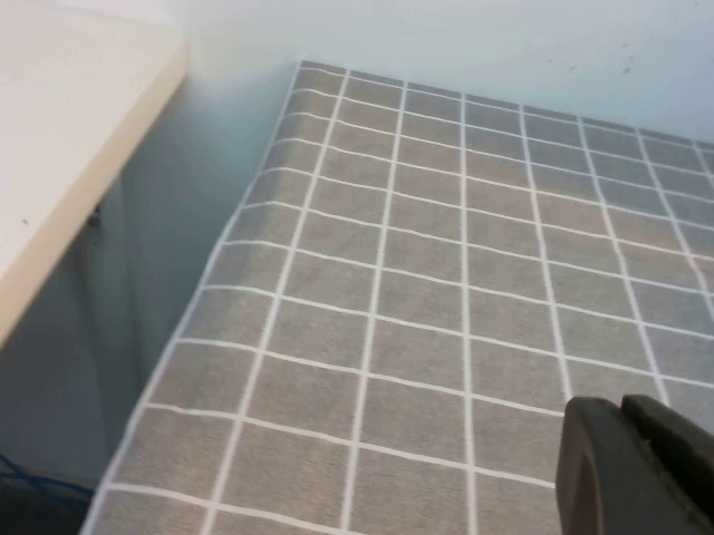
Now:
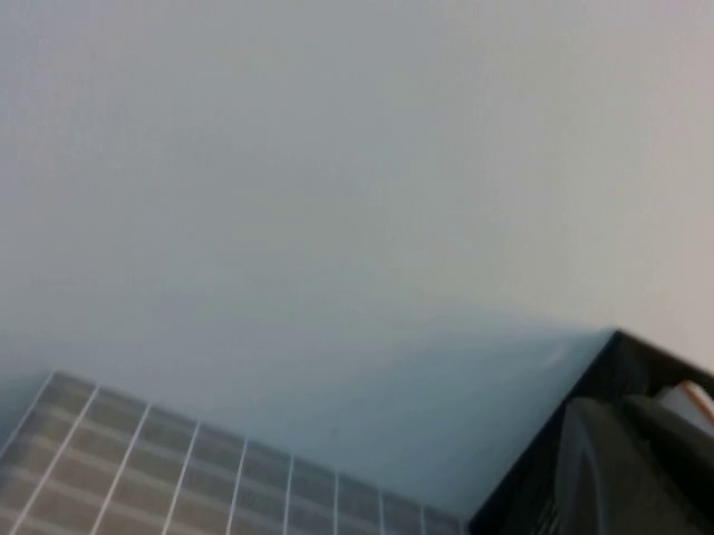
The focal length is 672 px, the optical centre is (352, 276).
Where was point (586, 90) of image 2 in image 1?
out of view
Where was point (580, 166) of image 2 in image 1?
out of view
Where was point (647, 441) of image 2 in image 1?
on the gripper
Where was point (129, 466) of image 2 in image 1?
[406, 130]
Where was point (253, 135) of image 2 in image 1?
out of view
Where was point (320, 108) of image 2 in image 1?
out of view
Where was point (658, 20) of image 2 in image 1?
out of view
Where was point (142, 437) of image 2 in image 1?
[408, 107]
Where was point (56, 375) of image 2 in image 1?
[304, 61]
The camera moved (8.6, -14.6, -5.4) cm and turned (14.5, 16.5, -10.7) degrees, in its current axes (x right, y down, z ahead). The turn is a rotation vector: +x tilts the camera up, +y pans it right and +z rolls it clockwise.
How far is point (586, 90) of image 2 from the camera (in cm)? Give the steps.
In image 1: out of view, so can't triangulate
Estimated depth ≈ 53.6 cm
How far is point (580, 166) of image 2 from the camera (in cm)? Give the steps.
In image 1: out of view, so can't triangulate
Estimated depth ≈ 56.2 cm
